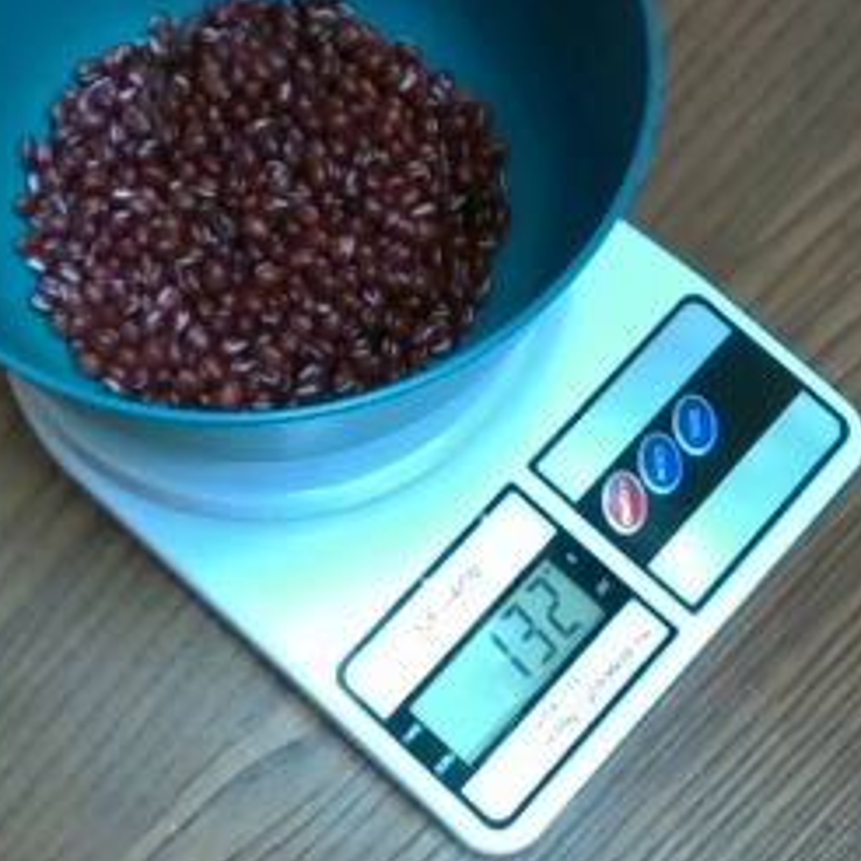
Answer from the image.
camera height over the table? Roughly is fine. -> About 292 mm
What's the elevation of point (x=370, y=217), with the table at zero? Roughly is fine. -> About 54 mm
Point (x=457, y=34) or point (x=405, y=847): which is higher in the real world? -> Point (x=457, y=34)
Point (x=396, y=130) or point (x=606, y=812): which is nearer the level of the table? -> Point (x=606, y=812)
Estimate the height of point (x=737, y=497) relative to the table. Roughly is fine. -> About 16 mm
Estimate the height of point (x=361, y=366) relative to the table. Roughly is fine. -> About 49 mm
